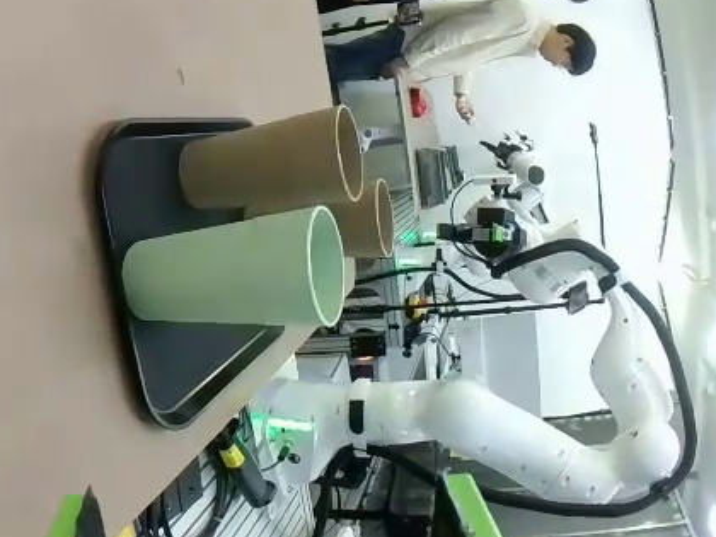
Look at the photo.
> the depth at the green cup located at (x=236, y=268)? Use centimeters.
41.6 cm
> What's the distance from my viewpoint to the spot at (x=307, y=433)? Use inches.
40.1 in
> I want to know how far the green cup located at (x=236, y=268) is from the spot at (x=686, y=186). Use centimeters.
389.8 cm
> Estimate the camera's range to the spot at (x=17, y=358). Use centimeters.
34.1 cm
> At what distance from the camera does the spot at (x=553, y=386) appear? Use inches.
141.0 in
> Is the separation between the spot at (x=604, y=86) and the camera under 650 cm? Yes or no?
yes
